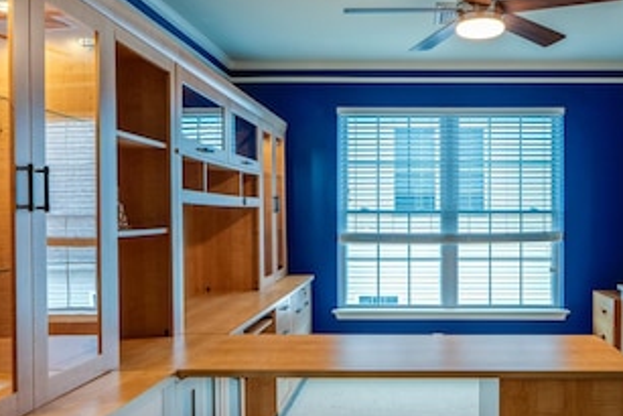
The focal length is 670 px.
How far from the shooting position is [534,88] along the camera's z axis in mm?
5535

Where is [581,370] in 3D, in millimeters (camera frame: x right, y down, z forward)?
(889, 535, 2121)

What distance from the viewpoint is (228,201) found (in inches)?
150

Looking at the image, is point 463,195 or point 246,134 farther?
point 463,195

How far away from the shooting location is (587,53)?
16.9 ft

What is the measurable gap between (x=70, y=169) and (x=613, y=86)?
15.7 feet

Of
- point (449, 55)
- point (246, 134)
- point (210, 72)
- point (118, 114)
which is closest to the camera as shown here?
point (118, 114)

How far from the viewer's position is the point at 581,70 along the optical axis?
546 cm

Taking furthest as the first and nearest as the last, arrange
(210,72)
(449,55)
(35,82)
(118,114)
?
(449,55) > (210,72) > (118,114) > (35,82)

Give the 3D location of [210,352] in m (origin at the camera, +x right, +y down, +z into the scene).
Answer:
(-0.38, 0.55, 2.56)

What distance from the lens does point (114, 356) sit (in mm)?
2311

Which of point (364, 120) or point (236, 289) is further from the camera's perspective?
point (364, 120)

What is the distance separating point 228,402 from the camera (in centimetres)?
301

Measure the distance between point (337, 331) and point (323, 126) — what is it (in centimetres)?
172

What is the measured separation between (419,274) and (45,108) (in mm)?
4190

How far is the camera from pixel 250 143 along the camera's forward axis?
452 cm

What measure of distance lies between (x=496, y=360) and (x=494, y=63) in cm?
370

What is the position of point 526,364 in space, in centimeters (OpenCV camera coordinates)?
(74, 53, 222)

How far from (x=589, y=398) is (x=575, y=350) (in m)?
0.35

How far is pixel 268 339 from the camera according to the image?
9.15 feet

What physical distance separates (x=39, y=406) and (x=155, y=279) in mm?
1127

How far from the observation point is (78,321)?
2073 mm

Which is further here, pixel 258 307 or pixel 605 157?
pixel 605 157
